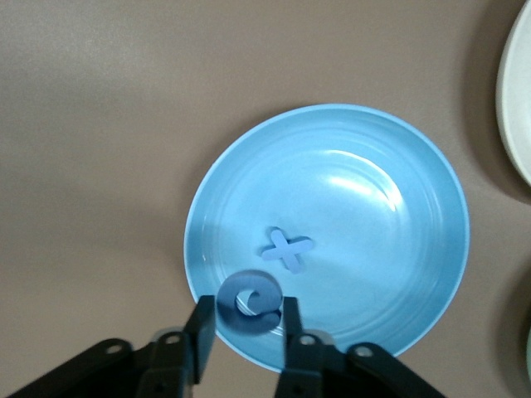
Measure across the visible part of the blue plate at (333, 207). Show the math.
Physical size ≈ 19.4 cm
Edge pixels: (185, 252), (467, 215)
Size in the image = √((467 − 185)² + (252 − 215)²) = 284 px
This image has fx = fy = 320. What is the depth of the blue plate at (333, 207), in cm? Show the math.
Depth = focal length × physical size ÷ size in the image = 320 × 19.4 ÷ 284 = 21.9 cm
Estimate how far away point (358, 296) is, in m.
0.252
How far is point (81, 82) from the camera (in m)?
0.212
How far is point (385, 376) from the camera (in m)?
0.097
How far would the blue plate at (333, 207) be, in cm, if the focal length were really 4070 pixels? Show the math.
Depth = focal length × physical size ÷ size in the image = 4070 × 19.4 ÷ 284 = 278.0 cm
